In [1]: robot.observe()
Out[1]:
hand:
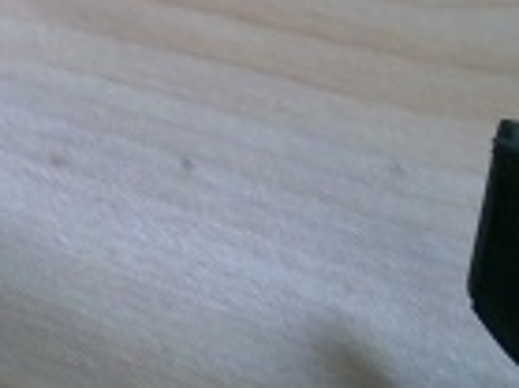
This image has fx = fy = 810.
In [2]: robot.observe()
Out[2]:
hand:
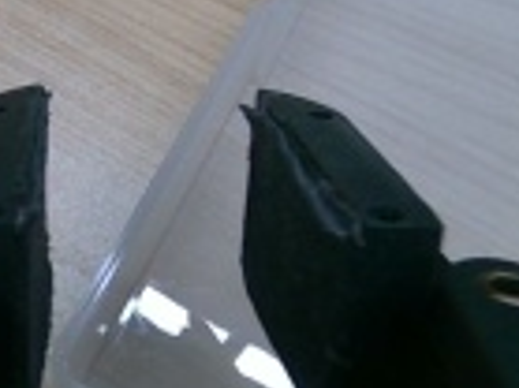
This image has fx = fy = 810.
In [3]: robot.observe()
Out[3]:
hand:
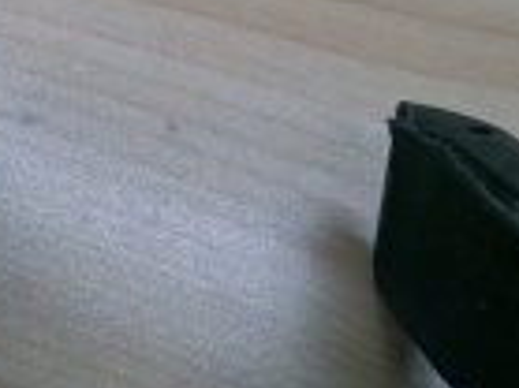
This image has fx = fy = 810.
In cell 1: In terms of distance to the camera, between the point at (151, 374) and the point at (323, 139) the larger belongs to the point at (323, 139).
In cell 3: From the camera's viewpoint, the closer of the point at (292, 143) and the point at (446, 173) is the point at (446, 173).
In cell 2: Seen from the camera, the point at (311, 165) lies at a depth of 8.6 cm.
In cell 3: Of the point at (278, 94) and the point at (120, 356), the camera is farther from the point at (278, 94).
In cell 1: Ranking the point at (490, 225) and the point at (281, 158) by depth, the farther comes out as the point at (281, 158).
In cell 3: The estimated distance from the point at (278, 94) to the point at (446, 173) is 4.0 cm.
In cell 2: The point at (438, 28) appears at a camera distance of 17.1 cm.
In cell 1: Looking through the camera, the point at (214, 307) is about 12.0 cm away.
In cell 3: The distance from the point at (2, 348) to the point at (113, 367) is 1.4 cm.
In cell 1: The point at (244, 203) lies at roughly 12.8 cm from the camera.
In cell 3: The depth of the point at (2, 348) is 9.7 cm.
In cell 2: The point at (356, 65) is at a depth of 16.2 cm.
